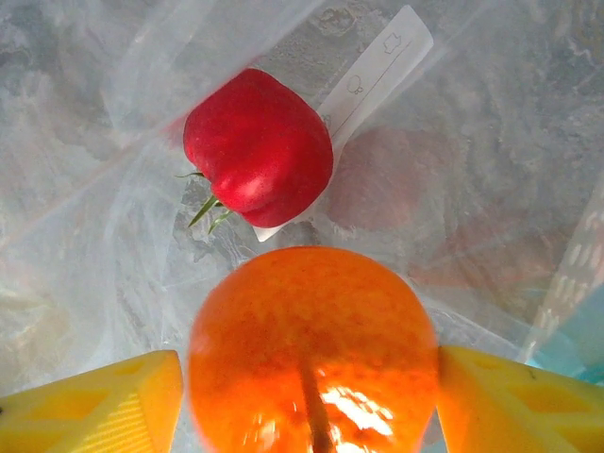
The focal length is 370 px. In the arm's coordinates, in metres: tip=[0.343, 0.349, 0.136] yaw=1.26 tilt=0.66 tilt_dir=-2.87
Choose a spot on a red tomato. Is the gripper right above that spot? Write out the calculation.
Red tomato: pixel (259, 145)
Going straight down, the gripper lands at: (307, 366)
Offset right in the picture ≈ -0.041 m
Offset up in the picture ≈ 0.076 m
Picture right, in the arm's axes = (cos(yaw), sin(yaw)) = (cos(1.26), sin(1.26)) = (0.306, 0.952)
Picture up, in the arm's axes = (-sin(yaw), cos(yaw)) = (-0.952, 0.306)
Move = offset right · picture right + offset up · picture up = -0.041 · (0.306, 0.952) + 0.076 · (-0.952, 0.306) = (-0.085, -0.016) m
Target = tip + move = (0.343, 0.349) + (-0.085, -0.016) = (0.258, 0.333) m
Length of the move = √((-0.085)² + (-0.016)²) = 0.086 m
Lined up (within 0.02 m)? 0.086 ≥ 0.02, so no
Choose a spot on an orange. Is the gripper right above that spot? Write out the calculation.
Orange: pixel (311, 330)
Going straight down, the gripper lands at: (307, 366)
Offset right in the picture ≈ 0.006 m
Offset up in the picture ≈ 0.010 m
Picture right, in the arm's axes = (cos(yaw), sin(yaw)) = (cos(1.26), sin(1.26)) = (0.306, 0.952)
Picture up, in the arm's axes = (-sin(yaw), cos(yaw)) = (-0.952, 0.306)
Move = offset right · picture right + offset up · picture up = 0.006 · (0.306, 0.952) + 0.010 · (-0.952, 0.306) = (-0.008, 0.009) m
Target = tip + move = (0.343, 0.349) + (-0.008, 0.009) = (0.335, 0.358) m
Length of the move = √((-0.008)² + 0.009²) = 0.012 m
Lined up (within 0.02 m)? 0.012 < 0.02, so yes
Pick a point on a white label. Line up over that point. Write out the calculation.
White label: pixel (377, 65)
Going straight down, the gripper lands at: (307, 366)
Offset right in the picture ≈ -0.001 m
Offset up in the picture ≈ 0.135 m
Picture right, in the arm's axes = (cos(yaw), sin(yaw)) = (cos(1.26), sin(1.26)) = (0.306, 0.952)
Picture up, in the arm's axes = (-sin(yaw), cos(yaw)) = (-0.952, 0.306)
Move = offset right · picture right + offset up · picture up = -0.001 · (0.306, 0.952) + 0.135 · (-0.952, 0.306) = (-0.129, 0.040) m
Target = tip + move = (0.343, 0.349) + (-0.129, 0.040) = (0.214, 0.389) m
Length of the move = √((-0.129)² + 0.040²) = 0.135 m
Already lined up (within 0.02 m)? 0.135 ≥ 0.02, so no
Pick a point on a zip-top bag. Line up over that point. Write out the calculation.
Zip-top bag: pixel (94, 142)
Going straight down, the gripper lands at: (307, 366)
Offset right in the picture ≈ -0.225 m
Offset up in the picture ≈ 0.122 m
Picture right, in the arm's axes = (cos(yaw), sin(yaw)) = (cos(1.26), sin(1.26)) = (0.306, 0.952)
Picture up, in the arm's axes = (-sin(yaw), cos(yaw)) = (-0.952, 0.306)
Move = offset right · picture right + offset up · picture up = -0.225 · (0.306, 0.952) + 0.122 · (-0.952, 0.306) = (-0.185, -0.177) m
Target = tip + move = (0.343, 0.349) + (-0.185, -0.177) = (0.158, 0.172) m
Length of the move = √((-0.185)² + (-0.177)²) = 0.256 m
Already lined up (within 0.02 m)? 0.256 ≥ 0.02, so no
